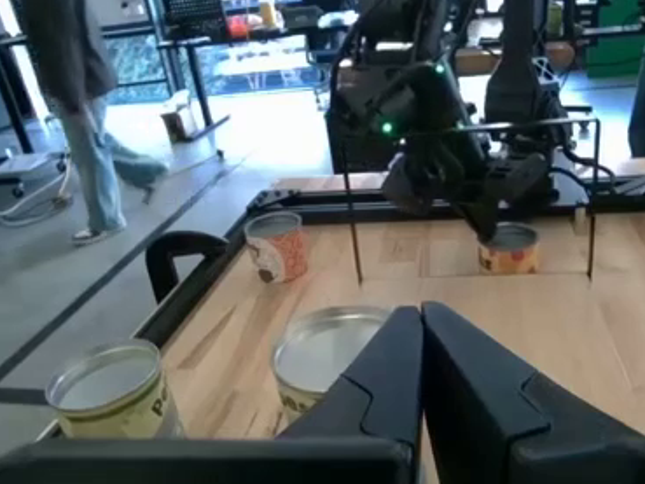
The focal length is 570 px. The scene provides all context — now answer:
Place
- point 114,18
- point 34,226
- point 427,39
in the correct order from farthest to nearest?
point 114,18 → point 34,226 → point 427,39

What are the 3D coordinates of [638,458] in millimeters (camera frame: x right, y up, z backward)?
(21, -14, -35)

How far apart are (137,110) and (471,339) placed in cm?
551.4

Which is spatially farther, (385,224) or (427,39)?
(385,224)

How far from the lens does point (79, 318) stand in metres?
2.38

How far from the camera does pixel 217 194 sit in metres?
3.45

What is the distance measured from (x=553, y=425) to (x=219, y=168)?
3.95 metres

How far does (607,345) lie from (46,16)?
2688 mm

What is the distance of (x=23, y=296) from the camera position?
2.64 metres

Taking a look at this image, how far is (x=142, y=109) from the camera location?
518.2 cm

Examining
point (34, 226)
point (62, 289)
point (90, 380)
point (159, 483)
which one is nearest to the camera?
point (159, 483)

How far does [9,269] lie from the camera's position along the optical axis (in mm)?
2928

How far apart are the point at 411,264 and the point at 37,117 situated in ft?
16.44

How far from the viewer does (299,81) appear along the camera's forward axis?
4.75 m

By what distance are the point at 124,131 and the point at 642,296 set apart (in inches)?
196.87

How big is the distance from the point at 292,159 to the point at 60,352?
6.804 ft

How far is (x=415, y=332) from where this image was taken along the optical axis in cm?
9.0

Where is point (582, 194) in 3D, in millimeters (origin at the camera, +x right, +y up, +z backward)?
(320, 58, -670)

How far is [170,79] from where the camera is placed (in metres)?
4.89

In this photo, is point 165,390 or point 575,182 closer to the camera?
point 165,390

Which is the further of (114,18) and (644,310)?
(114,18)

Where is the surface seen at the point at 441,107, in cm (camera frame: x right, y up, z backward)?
(10.5, 11.8, -48.9)

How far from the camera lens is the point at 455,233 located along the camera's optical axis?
67.5cm
